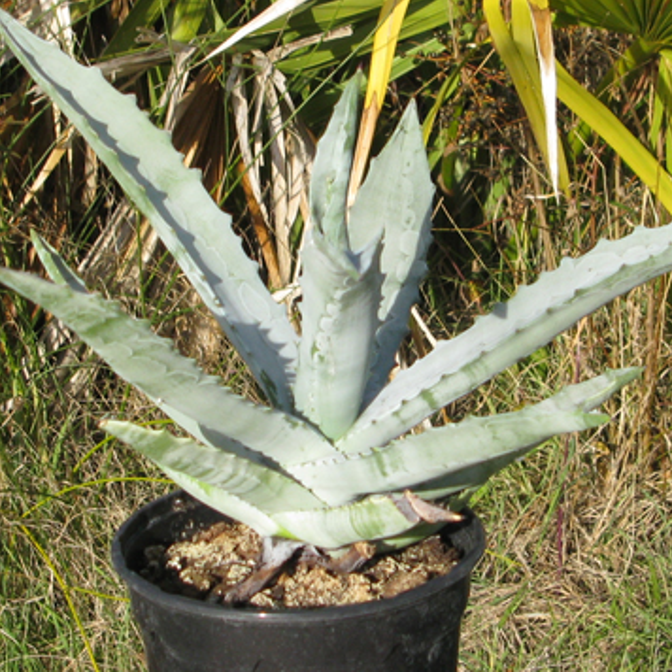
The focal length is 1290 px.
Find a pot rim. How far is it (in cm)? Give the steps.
Location: (285, 612)
Edge pixels: (116, 571), (463, 578)
Span in the image = sqrt((463 - 116)**2 + (578 - 571)**2) = 347 px
Real span ~ 26.2 cm
Depth = focal length * real span / span in the image = 1290 * 26.2 / 347 = 97.4 cm
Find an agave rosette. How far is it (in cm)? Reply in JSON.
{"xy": [340, 338], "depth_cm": 91.0}
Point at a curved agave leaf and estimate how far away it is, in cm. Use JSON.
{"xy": [546, 316], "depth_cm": 88.6}
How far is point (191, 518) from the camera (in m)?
1.10
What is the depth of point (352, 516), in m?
0.91
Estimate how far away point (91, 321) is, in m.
0.81
